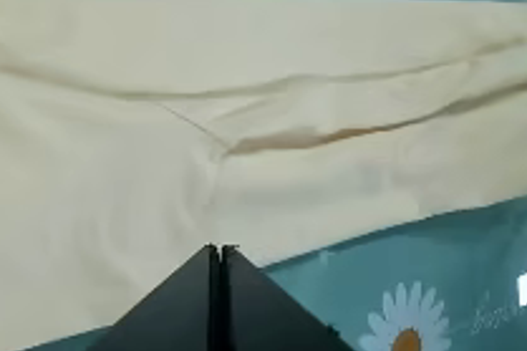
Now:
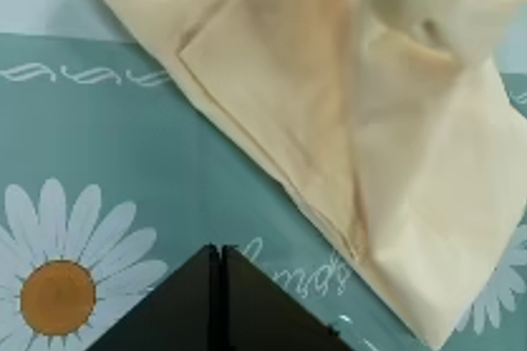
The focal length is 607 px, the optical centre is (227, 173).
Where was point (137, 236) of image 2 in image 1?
out of view
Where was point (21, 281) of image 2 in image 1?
out of view
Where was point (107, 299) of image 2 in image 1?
out of view
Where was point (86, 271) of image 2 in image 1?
out of view
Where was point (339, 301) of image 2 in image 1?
out of view
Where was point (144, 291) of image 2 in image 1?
out of view
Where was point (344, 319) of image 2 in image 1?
out of view
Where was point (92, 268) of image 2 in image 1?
out of view
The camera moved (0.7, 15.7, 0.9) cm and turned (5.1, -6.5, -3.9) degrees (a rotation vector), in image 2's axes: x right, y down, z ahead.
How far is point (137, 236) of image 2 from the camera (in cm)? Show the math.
In image 1: out of view, so can't triangulate
Depth by eye ~ 32.9 cm
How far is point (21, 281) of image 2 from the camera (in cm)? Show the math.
In image 1: out of view, so can't triangulate
Depth by eye ~ 29.9 cm
